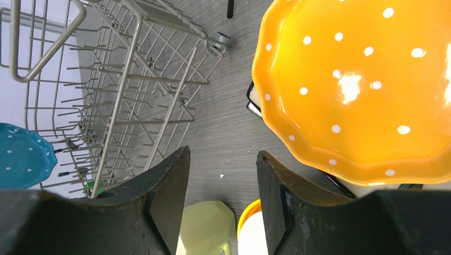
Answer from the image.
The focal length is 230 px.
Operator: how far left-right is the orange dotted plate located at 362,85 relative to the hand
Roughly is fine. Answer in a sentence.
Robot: The side-to-side move that centers the gripper on the orange dotted plate located at 362,85 is 11 centimeters right.
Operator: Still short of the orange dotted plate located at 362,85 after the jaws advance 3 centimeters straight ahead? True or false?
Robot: True.
